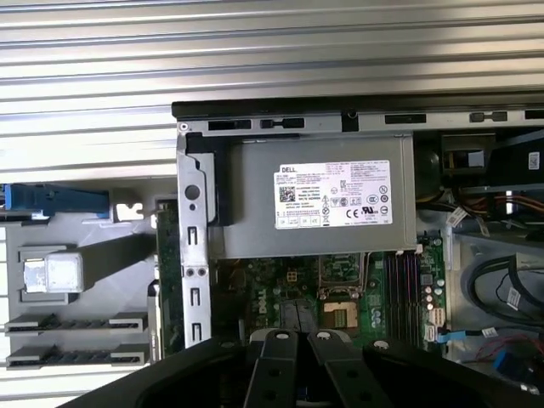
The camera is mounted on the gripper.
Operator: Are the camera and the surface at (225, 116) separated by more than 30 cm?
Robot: no
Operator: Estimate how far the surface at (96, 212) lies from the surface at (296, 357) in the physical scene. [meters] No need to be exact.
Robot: 0.29 m
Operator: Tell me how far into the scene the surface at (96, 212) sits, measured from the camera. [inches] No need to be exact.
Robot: 13 in
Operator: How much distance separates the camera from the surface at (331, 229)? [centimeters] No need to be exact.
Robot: 22 cm
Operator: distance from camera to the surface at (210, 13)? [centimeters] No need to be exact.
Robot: 37 cm
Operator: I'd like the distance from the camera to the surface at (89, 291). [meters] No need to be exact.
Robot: 0.37 m
